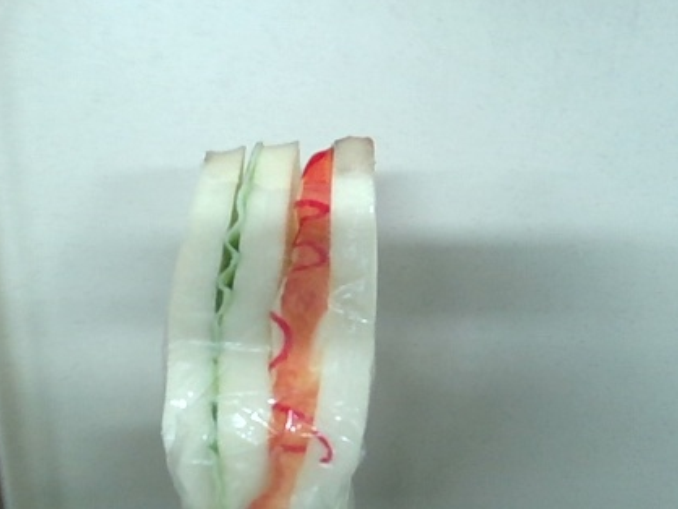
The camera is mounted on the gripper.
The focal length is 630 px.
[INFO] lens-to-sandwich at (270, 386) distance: 12.9 cm
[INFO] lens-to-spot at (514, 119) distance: 23.0 cm
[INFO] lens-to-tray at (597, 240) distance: 24.0 cm
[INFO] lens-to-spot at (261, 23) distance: 21.8 cm
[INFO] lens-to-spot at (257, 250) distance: 14.8 cm
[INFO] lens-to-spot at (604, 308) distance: 24.5 cm
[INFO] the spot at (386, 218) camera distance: 23.3 cm
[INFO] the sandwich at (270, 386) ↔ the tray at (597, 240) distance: 16.0 cm
